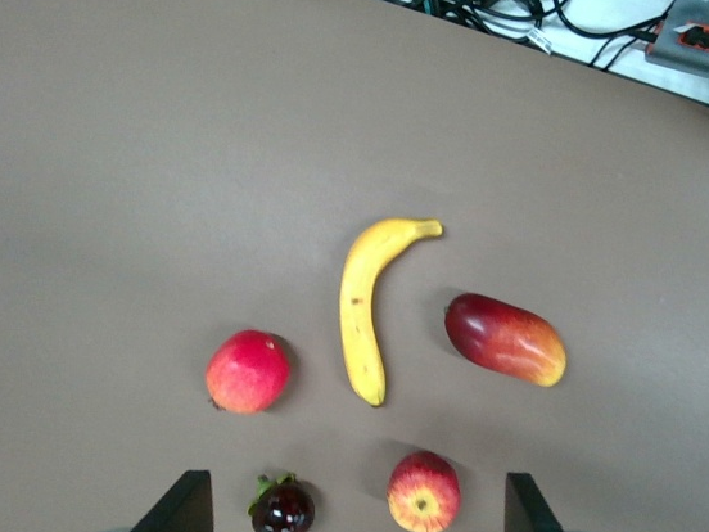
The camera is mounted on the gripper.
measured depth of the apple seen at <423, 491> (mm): 448
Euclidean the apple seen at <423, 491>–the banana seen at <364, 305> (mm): 179
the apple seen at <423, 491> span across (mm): 68
